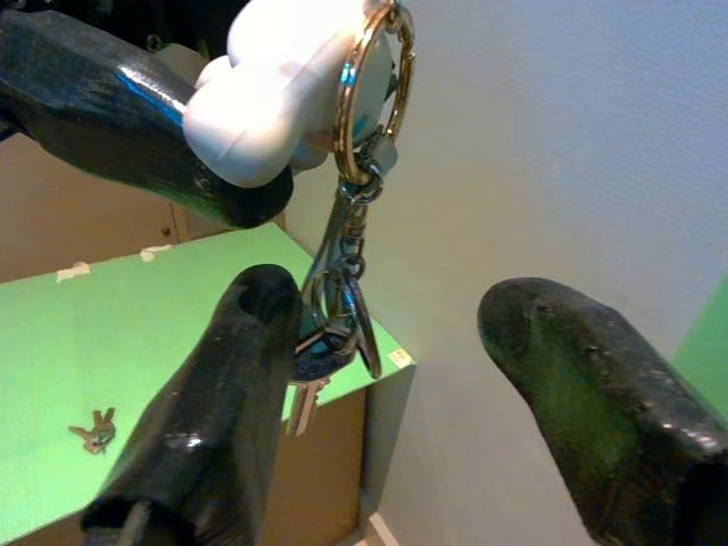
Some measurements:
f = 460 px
The distance from the camera to pixel (291, 148) comes out to 0.07 m.
Relative to the camera, pixel (683, 361) sits at a depth of 0.30 m.
Comparing how far pixel (336, 258) and pixel (662, 281) are from the camera, the nearer is pixel (336, 258).
From the look of it, pixel (308, 364) is 0.11 m from the camera.
Between pixel (358, 514) and pixel (302, 309), the more distant from the lens is pixel (358, 514).
Pixel (291, 148) lies at a distance from pixel (662, 281) of about 0.31 m.
